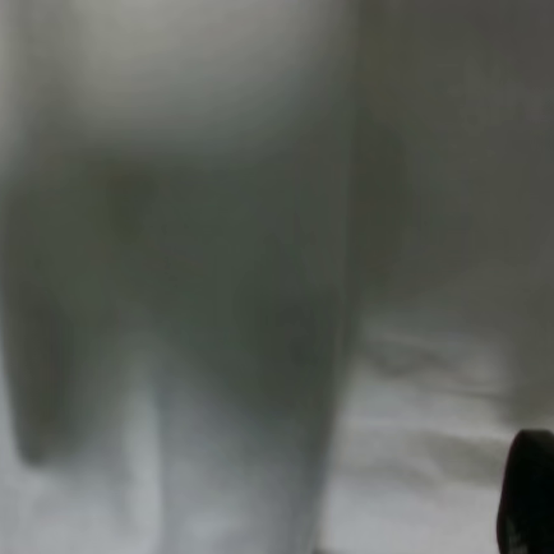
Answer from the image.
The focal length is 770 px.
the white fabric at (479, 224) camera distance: 9.9 centimetres
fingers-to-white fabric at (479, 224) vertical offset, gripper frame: up by 4.7 centimetres
